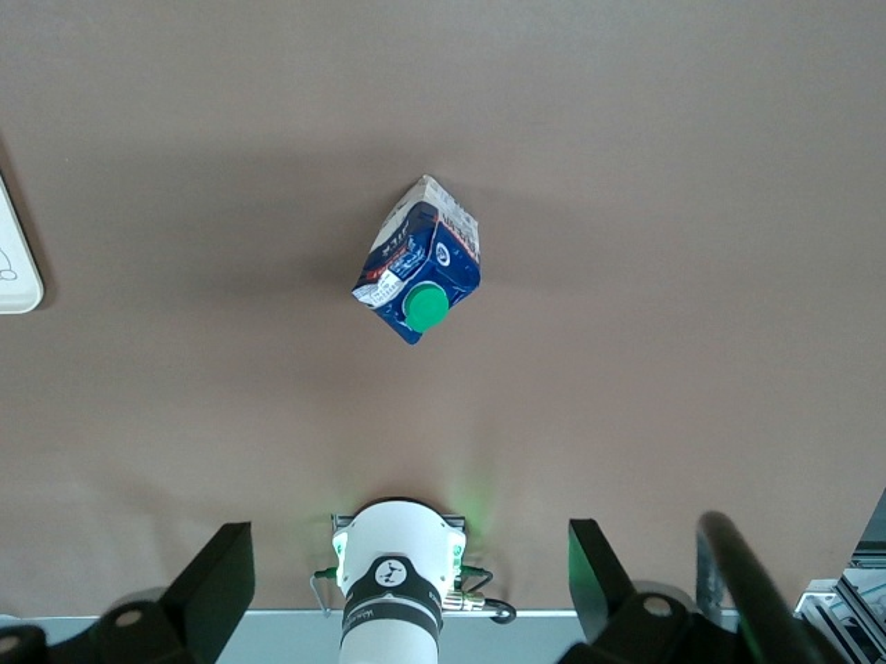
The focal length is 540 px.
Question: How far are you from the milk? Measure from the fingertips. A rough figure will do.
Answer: 238 millimetres

